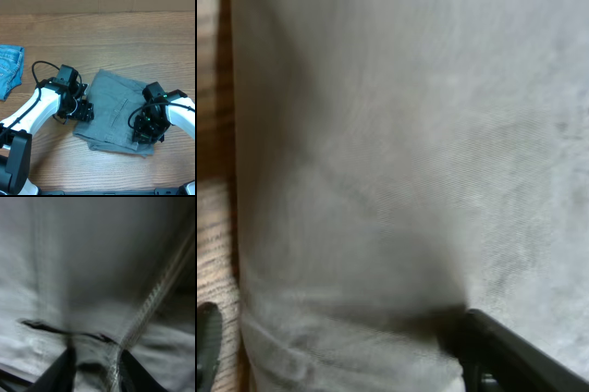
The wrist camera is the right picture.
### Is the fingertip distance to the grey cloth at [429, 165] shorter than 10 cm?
Yes

